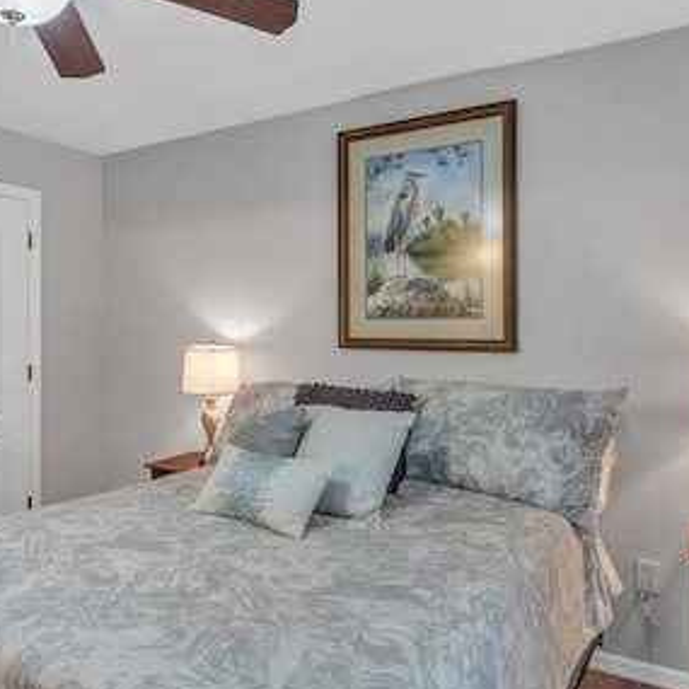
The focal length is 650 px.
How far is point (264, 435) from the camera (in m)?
2.355
